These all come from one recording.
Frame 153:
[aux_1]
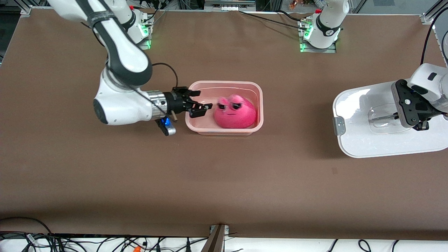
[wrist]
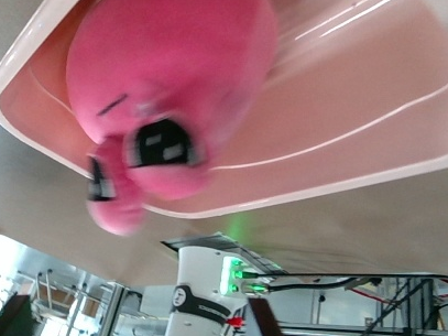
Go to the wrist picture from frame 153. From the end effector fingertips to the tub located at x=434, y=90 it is 24 cm.
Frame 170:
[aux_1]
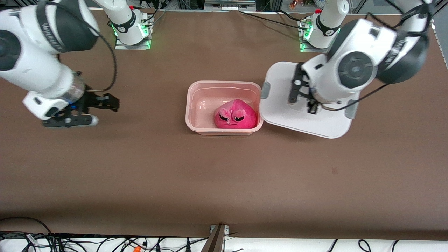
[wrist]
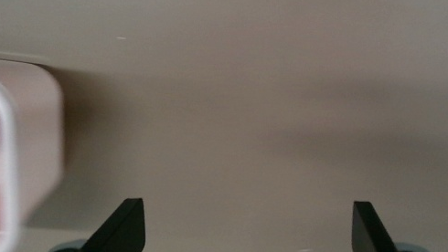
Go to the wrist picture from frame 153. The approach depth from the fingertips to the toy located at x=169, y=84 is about 11 cm.
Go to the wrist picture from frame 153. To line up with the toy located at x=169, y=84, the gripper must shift right.
